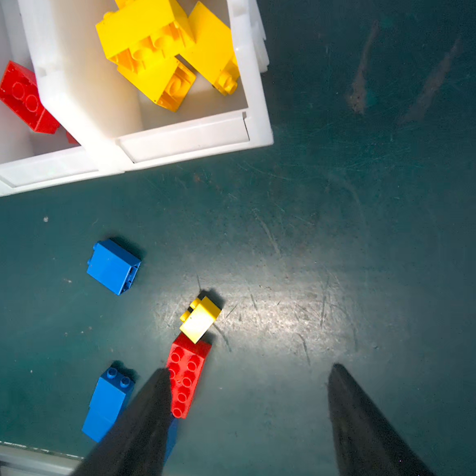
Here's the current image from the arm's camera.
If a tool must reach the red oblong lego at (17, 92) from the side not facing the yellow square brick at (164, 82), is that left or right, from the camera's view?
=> left
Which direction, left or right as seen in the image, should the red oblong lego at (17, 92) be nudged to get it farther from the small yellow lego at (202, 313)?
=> left
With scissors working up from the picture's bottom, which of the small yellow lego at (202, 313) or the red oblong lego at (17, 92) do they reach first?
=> the small yellow lego
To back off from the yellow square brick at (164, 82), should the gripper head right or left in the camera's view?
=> right
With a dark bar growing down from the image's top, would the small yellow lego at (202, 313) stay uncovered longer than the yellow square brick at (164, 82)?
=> yes
